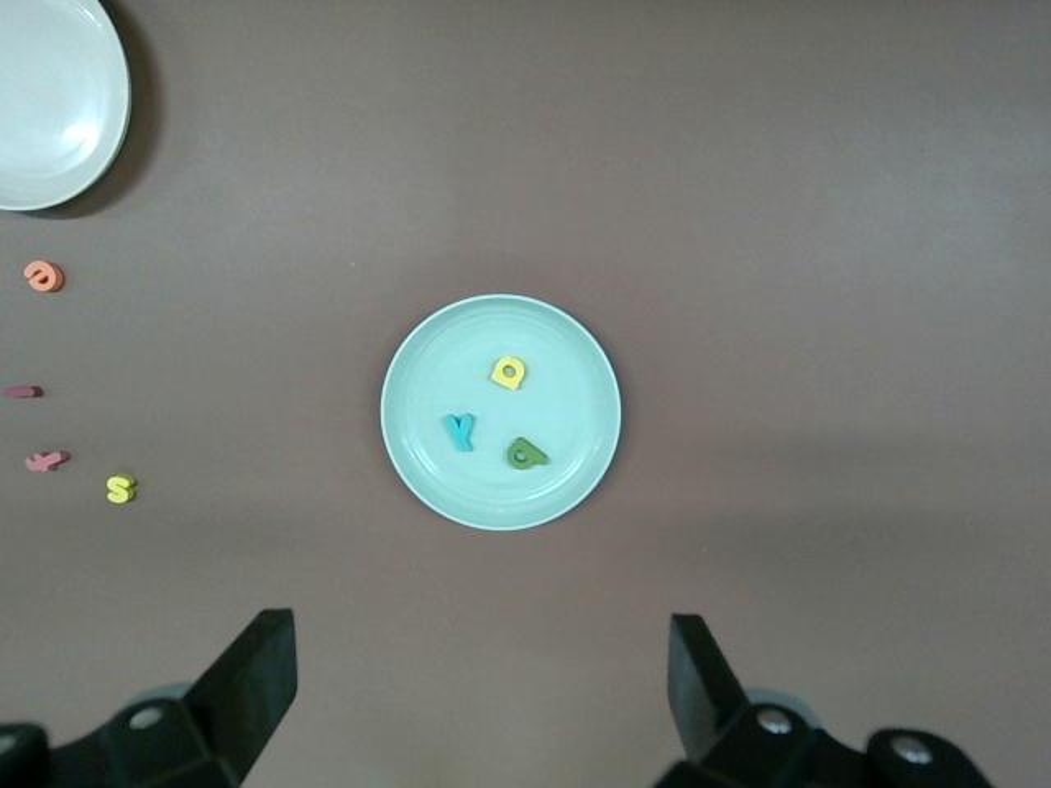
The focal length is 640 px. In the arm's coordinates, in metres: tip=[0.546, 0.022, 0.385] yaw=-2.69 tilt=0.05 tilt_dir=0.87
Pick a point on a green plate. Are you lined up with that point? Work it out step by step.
Green plate: pixel (575, 386)
Going straight down, the gripper lands at: (531, 406)
Error right in the image: about 0.038 m
Error up in the image: about 0.016 m
Image right, in the arm's axes = (cos(yaw), sin(yaw)) = (cos(-2.69), sin(-2.69)) = (-0.900, -0.436)
Image up, in the arm's axes = (-sin(yaw), cos(yaw)) = (0.436, -0.900)
Move = error right * image right + error up * image up = 0.038 * (-0.900, -0.436) + 0.016 * (0.436, -0.900) = (-0.027, -0.031) m
New position = tip + move = (0.546, 0.022) + (-0.027, -0.031) = (0.519, -0.009) m
Length of the move = sqrt((-0.027)^2 + (-0.031)^2) = 0.041 m
Lined up (within 0.02 m)? 0.041 >= 0.02, so no
